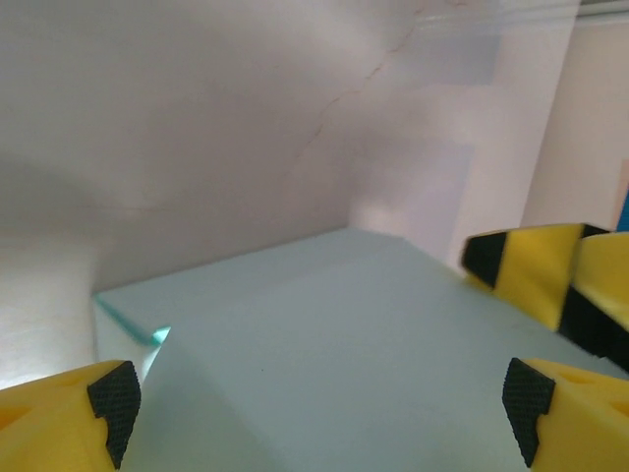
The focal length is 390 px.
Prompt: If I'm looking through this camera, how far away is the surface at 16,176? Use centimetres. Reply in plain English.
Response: The surface at 16,176 has a depth from the camera of 10.6 centimetres.

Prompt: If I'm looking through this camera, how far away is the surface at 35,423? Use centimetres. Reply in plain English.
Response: The surface at 35,423 has a depth from the camera of 6.4 centimetres.

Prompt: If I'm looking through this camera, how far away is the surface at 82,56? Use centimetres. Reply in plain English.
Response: The surface at 82,56 has a depth from the camera of 11.1 centimetres.

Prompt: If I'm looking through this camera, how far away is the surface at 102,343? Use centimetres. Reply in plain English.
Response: The surface at 102,343 has a depth from the camera of 13.2 centimetres.

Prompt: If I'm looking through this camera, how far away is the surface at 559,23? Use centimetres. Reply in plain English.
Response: The surface at 559,23 has a depth from the camera of 52.8 centimetres.

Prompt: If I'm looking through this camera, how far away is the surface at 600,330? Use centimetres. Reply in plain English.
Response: The surface at 600,330 has a depth from the camera of 18.0 centimetres.

